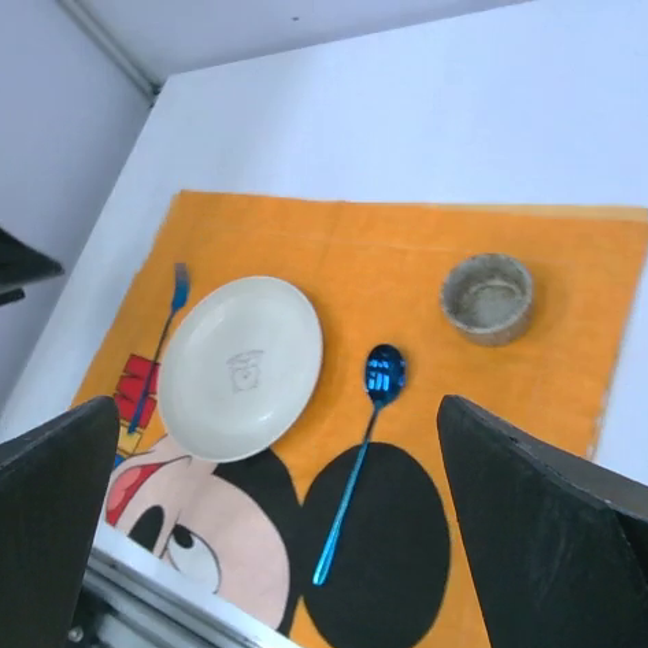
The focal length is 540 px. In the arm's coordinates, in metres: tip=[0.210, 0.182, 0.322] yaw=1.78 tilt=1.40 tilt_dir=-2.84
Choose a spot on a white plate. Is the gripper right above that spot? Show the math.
White plate: pixel (240, 369)
Going straight down, the gripper lands at: (482, 543)
Offset right in the image: about -0.216 m
Offset up in the image: about 0.185 m
Image right, in the arm's axes = (cos(yaw), sin(yaw)) = (cos(1.78), sin(1.78)) = (-0.208, 0.978)
Image up, in the arm's axes = (-sin(yaw), cos(yaw)) = (-0.978, -0.208)
Move = offset right * image right + offset up * image up = -0.216 * (-0.208, 0.978) + 0.185 * (-0.978, -0.208) = (-0.136, -0.250) m
Goal = tip + move = (0.210, 0.182) + (-0.136, -0.250) = (0.074, -0.068) m
Length of the move = sqrt((-0.136)^2 + (-0.250)^2) = 0.285 m
Lined up (within 0.02 m)? 0.285 >= 0.02, so no
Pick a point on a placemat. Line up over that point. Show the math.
Placemat: pixel (243, 526)
Going straight down, the gripper lands at: (482, 543)
Offset right in the image: about -0.209 m
Offset up in the image: about 0.028 m
Image right, in the arm's axes = (cos(yaw), sin(yaw)) = (cos(1.78), sin(1.78)) = (-0.208, 0.978)
Image up, in the arm's axes = (-sin(yaw), cos(yaw)) = (-0.978, -0.208)
Move = offset right * image right + offset up * image up = -0.209 * (-0.208, 0.978) + 0.028 * (-0.978, -0.208) = (0.016, -0.210) m
Goal = tip + move = (0.210, 0.182) + (0.016, -0.210) = (0.226, -0.028) m
Length of the move = sqrt(0.016^2 + (-0.210)^2) = 0.211 m
Lined up before moving (within 0.02 m)? 0.211 >= 0.02, so no
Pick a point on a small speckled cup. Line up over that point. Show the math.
Small speckled cup: pixel (487, 295)
Going straight down, the gripper lands at: (482, 543)
Offset right in the image: about 0.037 m
Offset up in the image: about 0.199 m
Image right, in the arm's axes = (cos(yaw), sin(yaw)) = (cos(1.78), sin(1.78)) = (-0.208, 0.978)
Image up, in the arm's axes = (-sin(yaw), cos(yaw)) = (-0.978, -0.208)
Move = offset right * image right + offset up * image up = 0.037 * (-0.208, 0.978) + 0.199 * (-0.978, -0.208) = (-0.202, -0.005) m
Goal = tip + move = (0.210, 0.182) + (-0.202, -0.005) = (0.008, 0.177) m
Length of the move = sqrt((-0.202)^2 + (-0.005)^2) = 0.202 m
Lined up before moving (within 0.02 m)? 0.202 >= 0.02, so no
